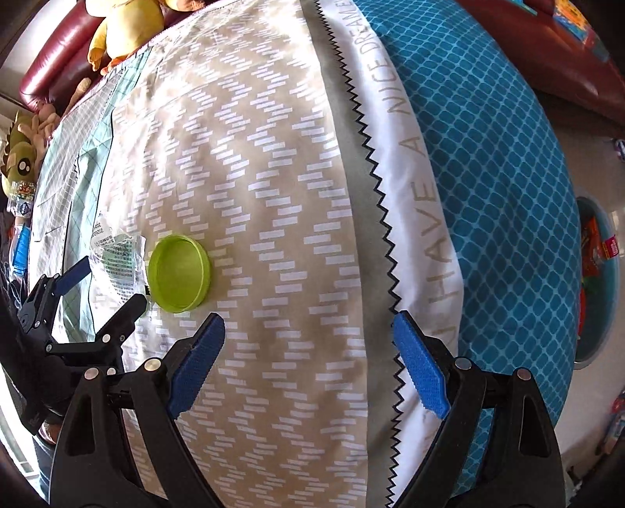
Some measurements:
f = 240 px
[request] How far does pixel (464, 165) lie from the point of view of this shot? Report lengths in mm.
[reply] 126 mm.
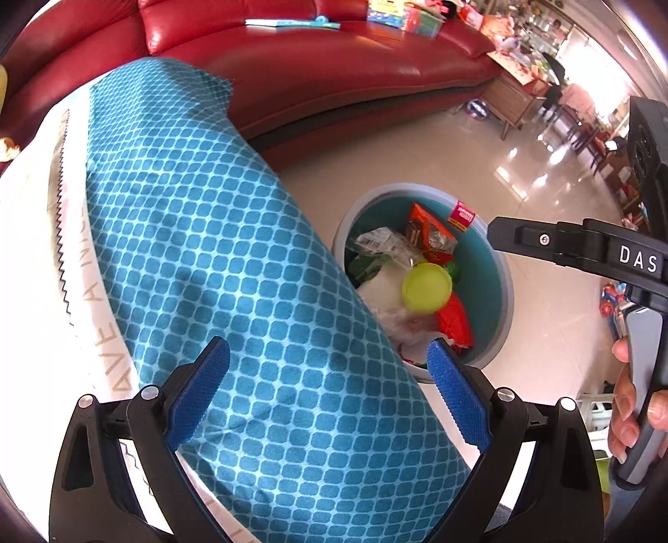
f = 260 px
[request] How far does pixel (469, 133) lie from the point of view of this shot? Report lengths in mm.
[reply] 1178 mm.
